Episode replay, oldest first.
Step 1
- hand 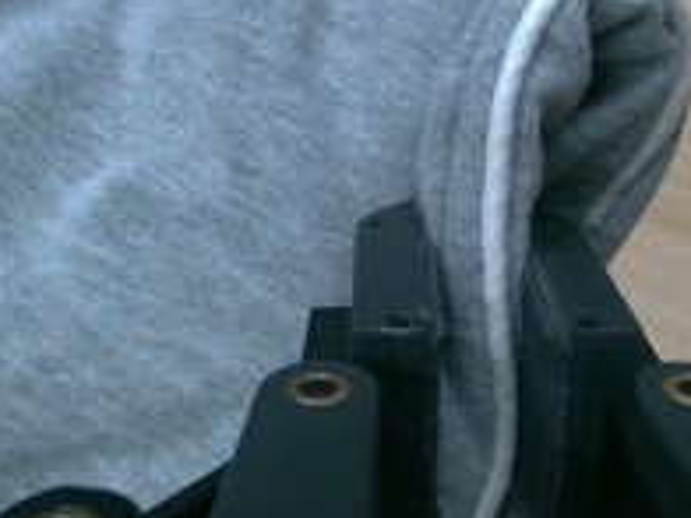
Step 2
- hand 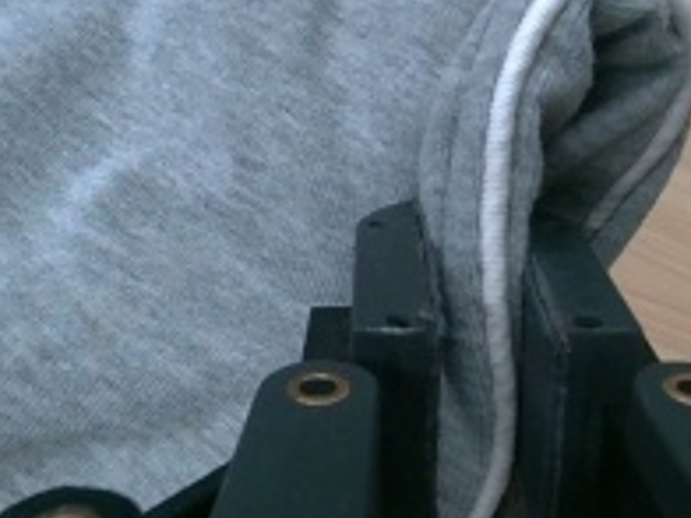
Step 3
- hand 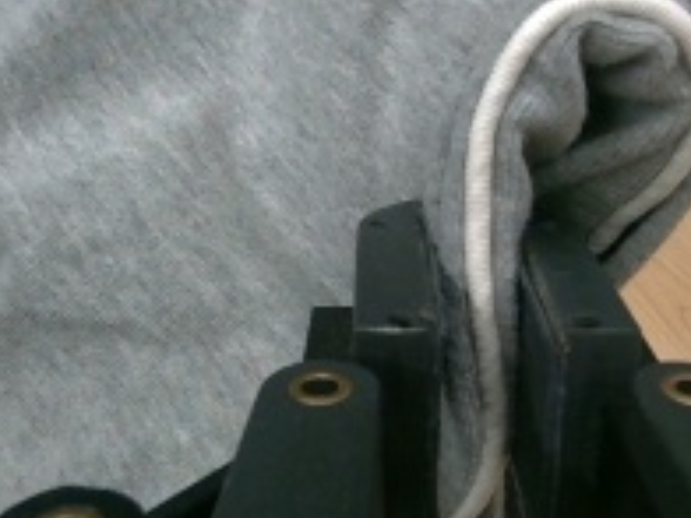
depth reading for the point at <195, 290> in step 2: 0.102m
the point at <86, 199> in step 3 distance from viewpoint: 0.147m
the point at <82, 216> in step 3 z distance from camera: 0.145m
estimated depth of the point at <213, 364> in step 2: 0.099m
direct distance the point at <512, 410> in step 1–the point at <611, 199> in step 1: 0.030m
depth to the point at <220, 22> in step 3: 0.151m
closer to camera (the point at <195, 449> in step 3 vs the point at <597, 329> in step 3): The point at <597, 329> in step 3
